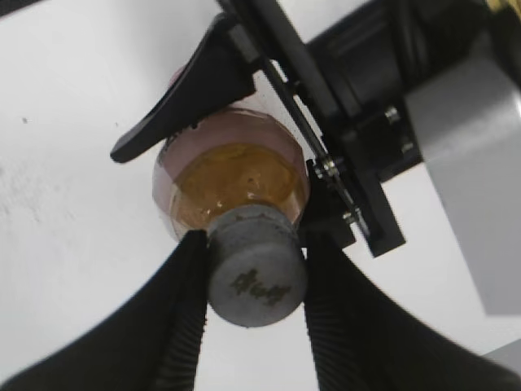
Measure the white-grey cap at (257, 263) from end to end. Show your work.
Physical size ≈ 3.3 cm
Endpoints: (257, 204), (257, 326)
Size in the image = 326 − 204 = 122 px
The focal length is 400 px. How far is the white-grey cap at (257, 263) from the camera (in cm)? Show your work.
Depth = focal length × physical size ÷ size in the image = 400 × 3.3 ÷ 122 = 10.8 cm
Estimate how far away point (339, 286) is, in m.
0.087
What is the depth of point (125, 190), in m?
0.315
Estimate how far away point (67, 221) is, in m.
0.314
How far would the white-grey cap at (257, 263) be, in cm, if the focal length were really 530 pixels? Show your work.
Depth = focal length × physical size ÷ size in the image = 530 × 3.3 ÷ 122 = 14.3 cm
